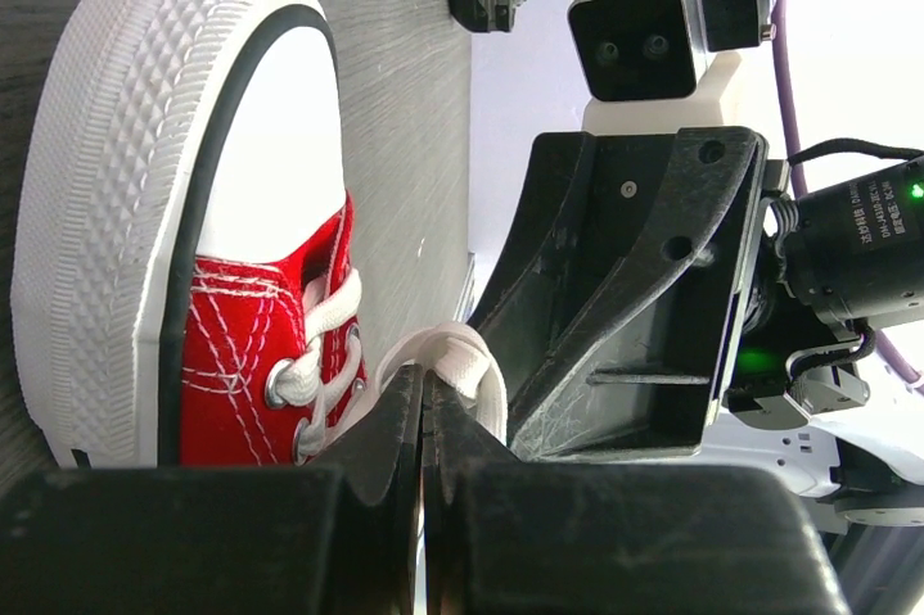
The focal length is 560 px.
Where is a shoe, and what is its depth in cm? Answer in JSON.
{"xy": [189, 283], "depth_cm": 8.7}
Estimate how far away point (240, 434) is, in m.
0.100
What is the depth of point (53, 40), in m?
0.100
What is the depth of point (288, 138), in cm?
9.9
